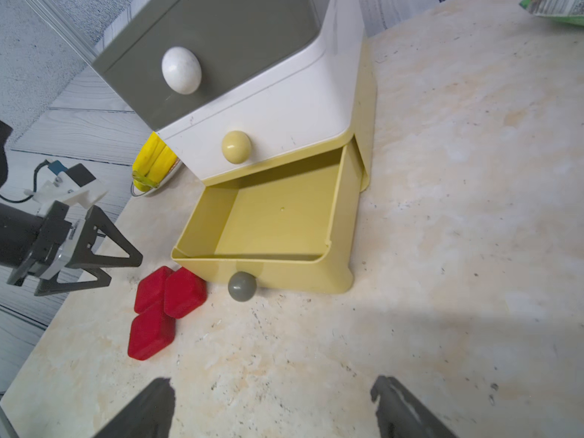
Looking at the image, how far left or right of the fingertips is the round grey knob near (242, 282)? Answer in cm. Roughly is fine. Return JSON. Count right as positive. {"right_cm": -3}
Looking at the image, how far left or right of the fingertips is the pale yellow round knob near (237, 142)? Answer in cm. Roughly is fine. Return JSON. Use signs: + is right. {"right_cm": -4}
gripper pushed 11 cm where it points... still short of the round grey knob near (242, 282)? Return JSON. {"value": true}
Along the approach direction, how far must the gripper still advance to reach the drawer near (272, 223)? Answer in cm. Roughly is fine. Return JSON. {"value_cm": 22}
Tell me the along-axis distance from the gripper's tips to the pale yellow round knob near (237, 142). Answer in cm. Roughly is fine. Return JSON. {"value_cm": 19}
